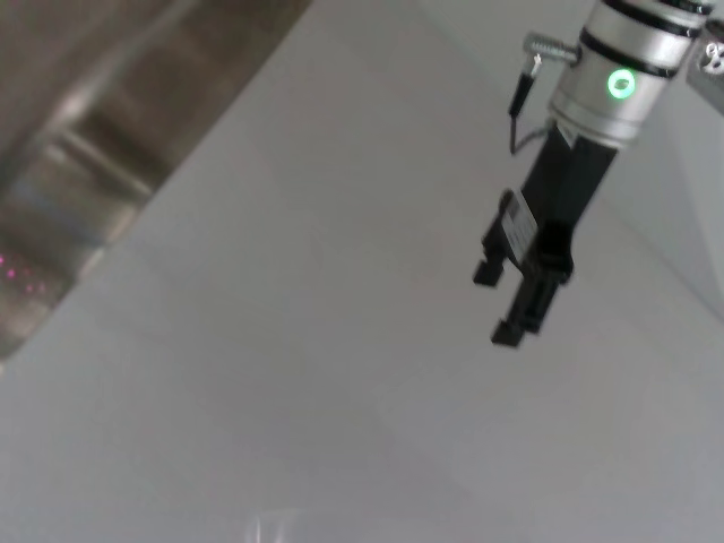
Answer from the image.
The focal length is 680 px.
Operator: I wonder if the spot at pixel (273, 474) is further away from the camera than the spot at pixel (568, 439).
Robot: No
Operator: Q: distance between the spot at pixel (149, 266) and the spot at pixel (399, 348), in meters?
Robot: About 0.192 metres
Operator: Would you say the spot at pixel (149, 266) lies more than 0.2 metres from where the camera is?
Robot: Yes
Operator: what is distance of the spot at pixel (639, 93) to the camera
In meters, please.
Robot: About 0.301 metres
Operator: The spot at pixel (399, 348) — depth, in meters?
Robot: About 0.524 metres
